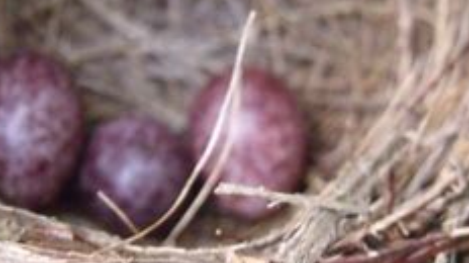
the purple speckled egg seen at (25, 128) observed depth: 0.254m
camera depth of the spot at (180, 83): 0.281m
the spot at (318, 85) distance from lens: 0.272m
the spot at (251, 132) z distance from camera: 0.255m
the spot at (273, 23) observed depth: 0.278m
